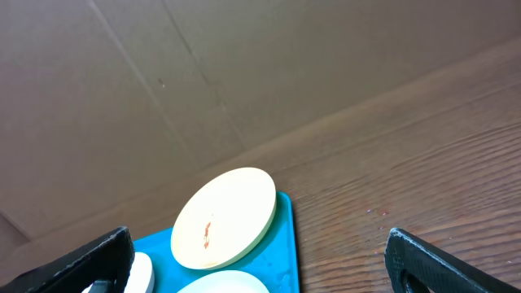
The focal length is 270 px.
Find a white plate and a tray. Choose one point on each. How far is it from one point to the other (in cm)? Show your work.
White plate: at (225, 218), depth ≈ 43.1 cm
Tray: at (270, 263), depth ≈ 32.1 cm
Gap in the image plane ≈ 7.3 cm
Depth gap = 43.1 - 32.1 = 11.0 cm
Straight-line distance = sqrt(gap in the image plane^2 + depth gap^2) = sqrt(7.3^2 + 11.0^2) = 13.2 cm
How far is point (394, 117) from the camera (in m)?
0.474
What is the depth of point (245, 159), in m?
0.624
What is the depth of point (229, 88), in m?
0.599
